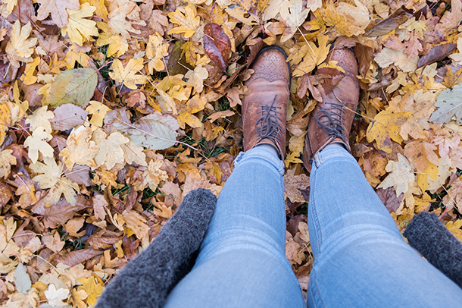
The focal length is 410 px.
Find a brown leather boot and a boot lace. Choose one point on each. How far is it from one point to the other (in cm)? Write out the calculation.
Brown leather boot: at (335, 109), depth ≈ 85.9 cm
Boot lace: at (269, 121), depth ≈ 84.6 cm
Gap in the image plane ≈ 14.0 cm
Depth gap = 85.9 - 84.6 = 1.3 cm
Total distance = sqrt(gap in the image plane^2 + depth gap^2) = sqrt(14.0^2 + 1.3^2) = 14.1 cm
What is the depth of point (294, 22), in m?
0.82
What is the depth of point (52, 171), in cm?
84.7
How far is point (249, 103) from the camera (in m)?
0.87
